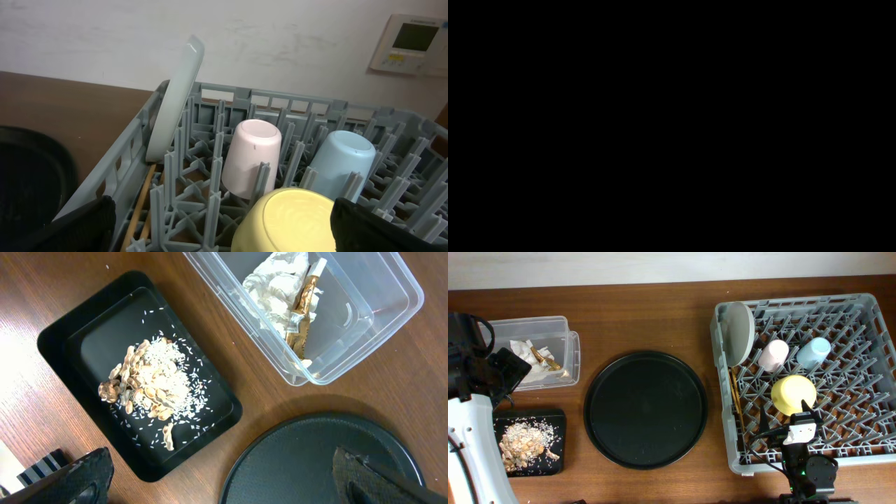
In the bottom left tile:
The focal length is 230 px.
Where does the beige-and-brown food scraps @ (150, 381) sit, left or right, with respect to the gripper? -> Hmm, left.
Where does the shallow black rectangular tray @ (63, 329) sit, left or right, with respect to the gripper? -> Hmm, left.
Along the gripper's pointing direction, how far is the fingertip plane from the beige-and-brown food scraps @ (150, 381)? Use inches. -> The beige-and-brown food scraps @ (150, 381): 9.9 inches.
